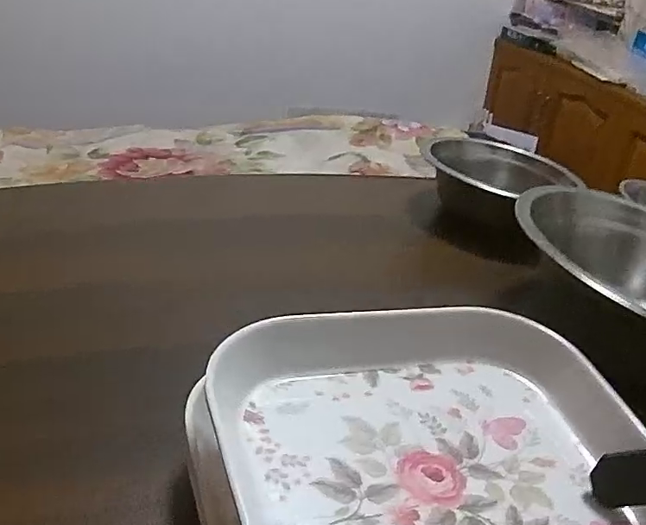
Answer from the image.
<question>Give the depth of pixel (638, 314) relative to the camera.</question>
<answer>roughly 27.4cm</answer>
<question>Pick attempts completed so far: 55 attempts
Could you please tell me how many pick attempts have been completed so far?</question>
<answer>So far, 55 attempts have been completed.</answer>
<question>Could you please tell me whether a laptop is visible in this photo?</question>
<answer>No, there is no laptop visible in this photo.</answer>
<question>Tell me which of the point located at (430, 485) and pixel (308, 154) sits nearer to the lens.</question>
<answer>the point located at (430, 485)</answer>
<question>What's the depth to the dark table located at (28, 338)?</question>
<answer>roughly 28.3cm</answer>
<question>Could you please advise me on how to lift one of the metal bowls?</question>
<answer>Grip it by the rim and keep it level as you lift it.</answer>
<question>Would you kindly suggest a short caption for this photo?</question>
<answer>Tableware on a dark tabletop</answer>
